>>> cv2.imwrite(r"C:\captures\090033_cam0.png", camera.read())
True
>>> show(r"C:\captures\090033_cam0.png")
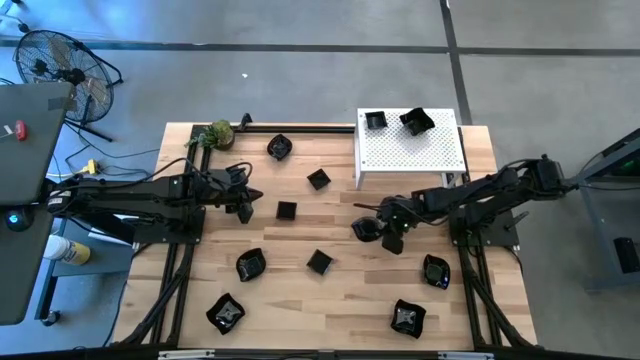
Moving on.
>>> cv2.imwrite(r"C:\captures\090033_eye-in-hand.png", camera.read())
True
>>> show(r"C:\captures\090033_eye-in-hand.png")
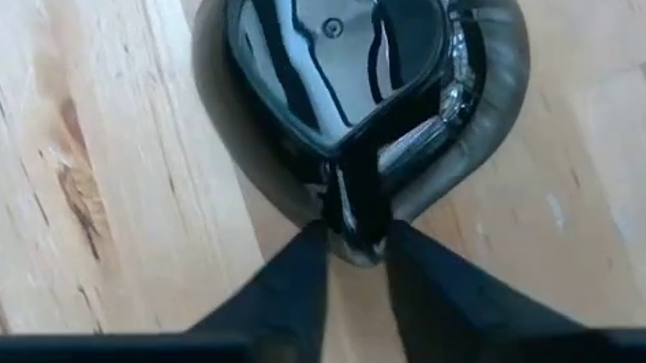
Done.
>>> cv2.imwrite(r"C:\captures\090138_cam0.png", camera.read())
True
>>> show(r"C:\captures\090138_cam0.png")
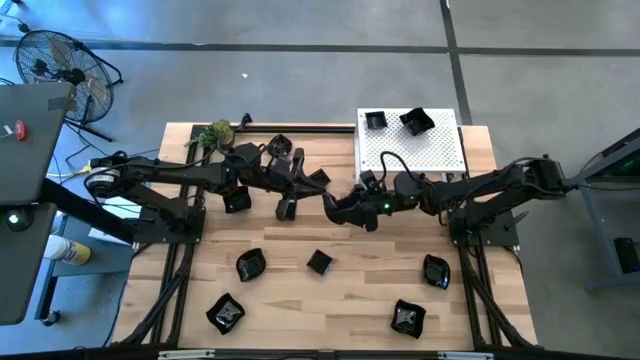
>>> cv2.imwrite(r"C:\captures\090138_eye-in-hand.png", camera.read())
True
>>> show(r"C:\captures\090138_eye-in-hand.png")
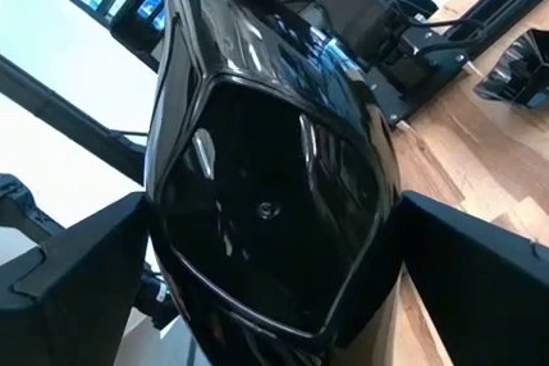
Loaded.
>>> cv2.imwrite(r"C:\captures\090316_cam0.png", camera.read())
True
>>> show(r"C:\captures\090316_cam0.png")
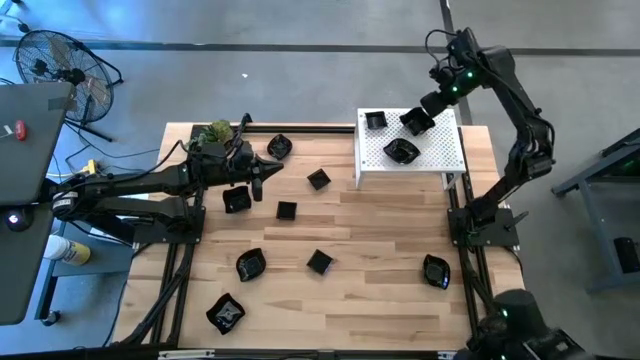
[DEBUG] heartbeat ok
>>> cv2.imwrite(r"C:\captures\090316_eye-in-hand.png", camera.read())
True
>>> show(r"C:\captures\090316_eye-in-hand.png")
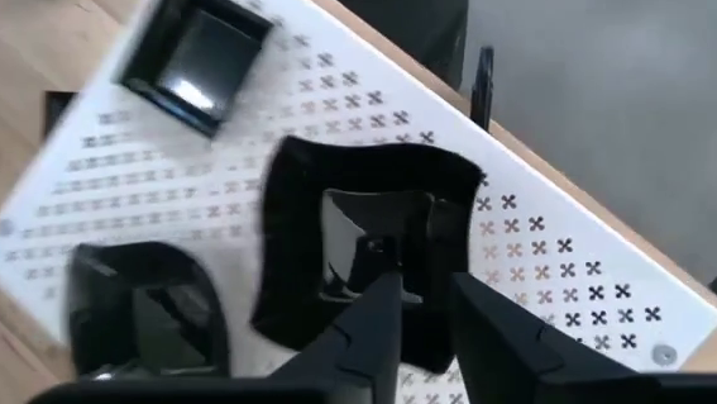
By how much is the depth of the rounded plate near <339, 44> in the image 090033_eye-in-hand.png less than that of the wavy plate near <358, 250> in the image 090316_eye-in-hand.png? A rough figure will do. 69 mm
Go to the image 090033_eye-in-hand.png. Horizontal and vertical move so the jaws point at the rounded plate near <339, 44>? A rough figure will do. 6 mm to the left, 45 mm up
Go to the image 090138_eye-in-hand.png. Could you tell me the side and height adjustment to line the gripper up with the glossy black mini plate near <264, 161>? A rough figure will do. 5 mm to the left, 19 mm up
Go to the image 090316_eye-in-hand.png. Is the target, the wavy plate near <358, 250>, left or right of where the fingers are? Left
